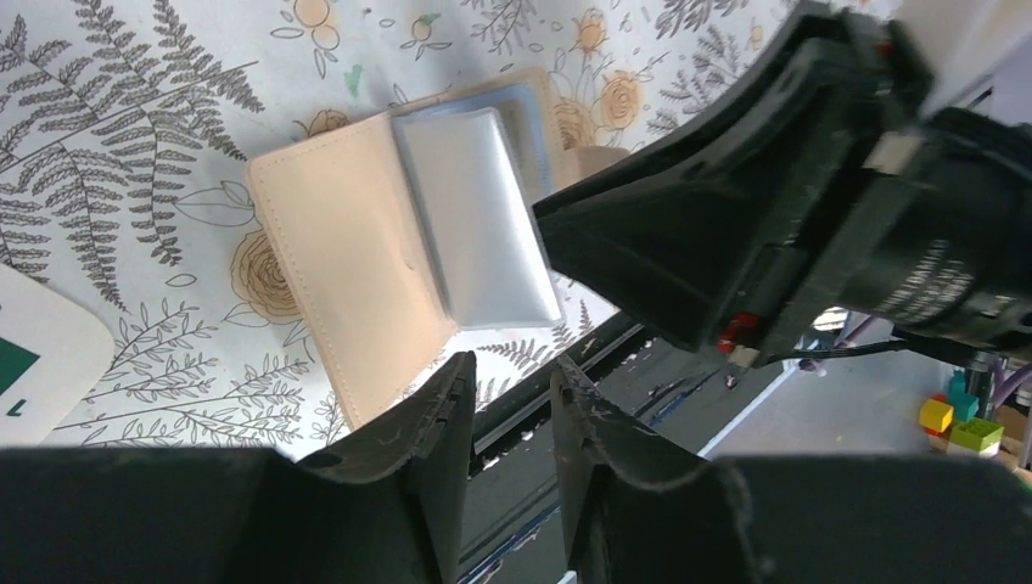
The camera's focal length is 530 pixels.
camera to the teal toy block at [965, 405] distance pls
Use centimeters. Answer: About 66.4 cm.
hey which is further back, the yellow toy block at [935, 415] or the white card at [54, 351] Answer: The yellow toy block.
